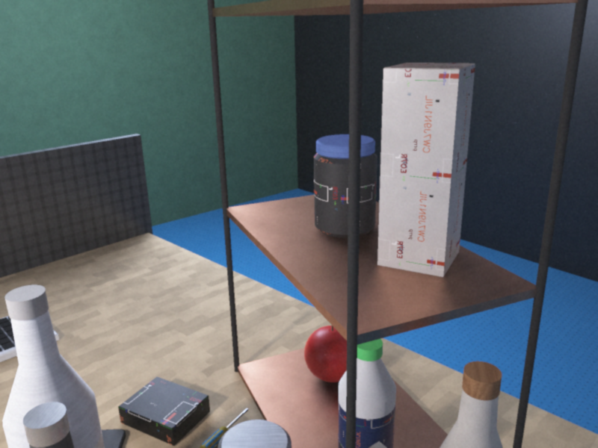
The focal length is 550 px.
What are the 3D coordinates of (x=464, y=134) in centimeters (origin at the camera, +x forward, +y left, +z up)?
(52.7, -16.0, 8.7)

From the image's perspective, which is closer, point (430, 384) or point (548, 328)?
point (430, 384)

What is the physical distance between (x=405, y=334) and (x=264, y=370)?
181.2cm

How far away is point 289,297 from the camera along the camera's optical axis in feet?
3.510

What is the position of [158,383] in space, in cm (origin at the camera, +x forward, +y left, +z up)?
(77.4, 20.0, -22.7)

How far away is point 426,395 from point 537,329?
300mm

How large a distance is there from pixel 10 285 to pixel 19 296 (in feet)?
2.646

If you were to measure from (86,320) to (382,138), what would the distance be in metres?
0.722

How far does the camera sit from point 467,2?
38.5cm

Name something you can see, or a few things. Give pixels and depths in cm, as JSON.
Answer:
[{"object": "box", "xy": [423, 164], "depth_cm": 50.8}, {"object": "screwdriver", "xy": [218, 434], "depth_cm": 69.6}, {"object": "jar", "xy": [337, 185], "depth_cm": 61.4}, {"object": "bottle", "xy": [370, 399], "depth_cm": 55.9}]

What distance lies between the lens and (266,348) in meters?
0.903

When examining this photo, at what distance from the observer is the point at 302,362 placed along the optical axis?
0.847m

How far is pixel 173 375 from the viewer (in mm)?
837

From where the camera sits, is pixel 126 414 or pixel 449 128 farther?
pixel 126 414

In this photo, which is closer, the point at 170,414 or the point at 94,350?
the point at 170,414

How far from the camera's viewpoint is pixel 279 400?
30.01 inches

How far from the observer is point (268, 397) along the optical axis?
2.523 ft

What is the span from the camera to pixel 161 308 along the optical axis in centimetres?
103.8
